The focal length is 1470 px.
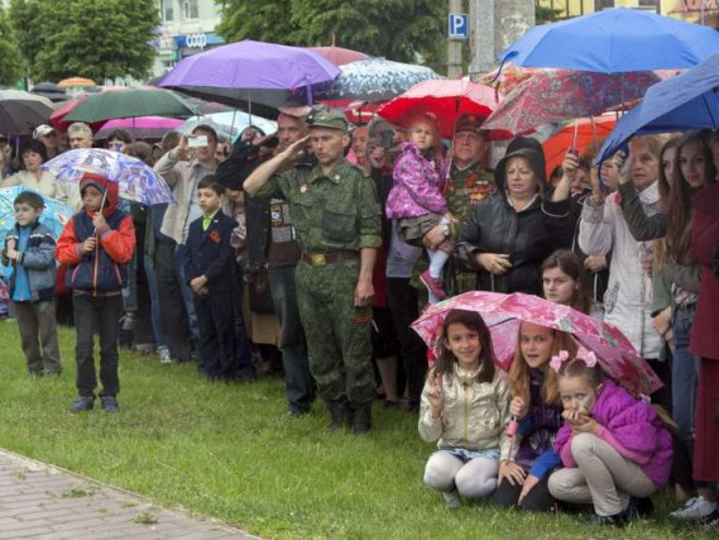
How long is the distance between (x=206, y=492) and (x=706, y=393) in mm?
2643

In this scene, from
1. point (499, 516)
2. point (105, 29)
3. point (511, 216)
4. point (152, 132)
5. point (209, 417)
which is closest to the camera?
point (499, 516)

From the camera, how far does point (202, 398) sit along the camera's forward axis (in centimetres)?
1125

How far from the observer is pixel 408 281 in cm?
1007

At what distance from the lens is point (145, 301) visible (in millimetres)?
14164

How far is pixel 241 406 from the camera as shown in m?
10.9

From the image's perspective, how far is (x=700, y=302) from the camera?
702 cm

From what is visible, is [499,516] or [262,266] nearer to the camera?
[499,516]

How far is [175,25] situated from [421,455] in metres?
66.3

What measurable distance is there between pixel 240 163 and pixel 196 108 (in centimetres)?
640

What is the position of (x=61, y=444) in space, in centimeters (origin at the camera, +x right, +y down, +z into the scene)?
(-186, 109, 911)

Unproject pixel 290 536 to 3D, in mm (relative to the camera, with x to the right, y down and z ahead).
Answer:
(-325, 1247, 6852)

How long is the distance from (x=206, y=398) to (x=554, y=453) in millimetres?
4336

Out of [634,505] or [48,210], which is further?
[48,210]

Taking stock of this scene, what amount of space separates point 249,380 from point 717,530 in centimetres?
576

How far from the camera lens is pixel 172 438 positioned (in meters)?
9.53

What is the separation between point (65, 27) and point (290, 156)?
4225 centimetres

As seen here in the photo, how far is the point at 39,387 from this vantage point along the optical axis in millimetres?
11401

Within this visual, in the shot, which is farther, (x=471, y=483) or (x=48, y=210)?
(x=48, y=210)

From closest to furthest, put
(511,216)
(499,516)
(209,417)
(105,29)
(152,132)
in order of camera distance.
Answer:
1. (499,516)
2. (511,216)
3. (209,417)
4. (152,132)
5. (105,29)

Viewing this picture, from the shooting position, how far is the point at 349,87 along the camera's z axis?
11320mm

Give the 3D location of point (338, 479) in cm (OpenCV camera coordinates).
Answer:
(-12, 119, 830)

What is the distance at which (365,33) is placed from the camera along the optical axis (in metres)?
35.2
